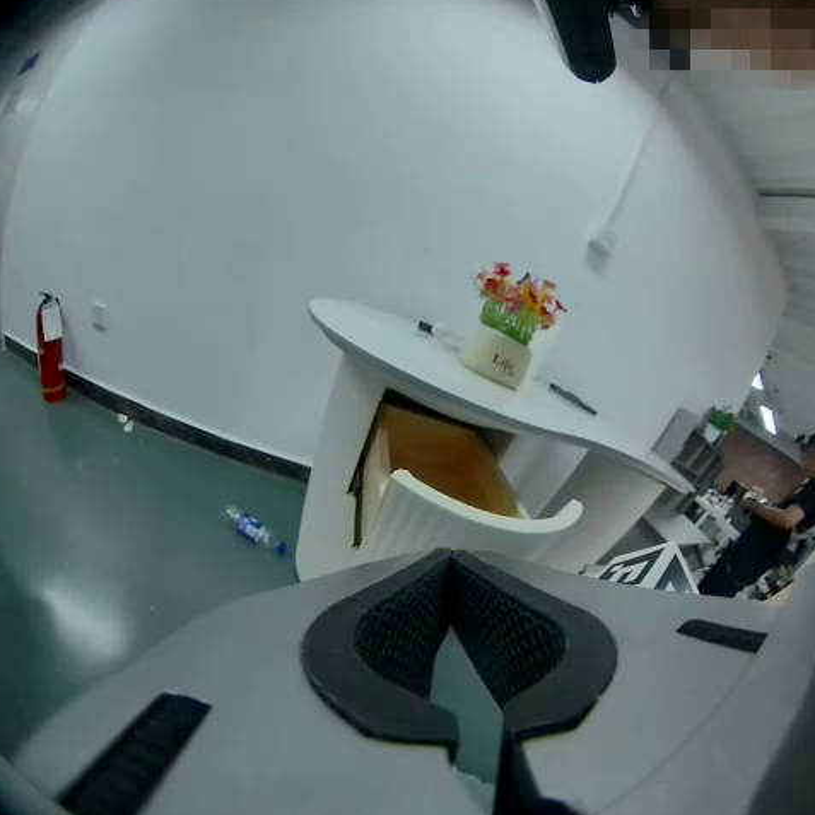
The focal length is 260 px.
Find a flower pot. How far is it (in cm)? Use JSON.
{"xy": [492, 354], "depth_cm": 41.5}
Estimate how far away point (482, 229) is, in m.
0.670
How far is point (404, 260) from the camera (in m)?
0.683
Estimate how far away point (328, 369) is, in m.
0.786
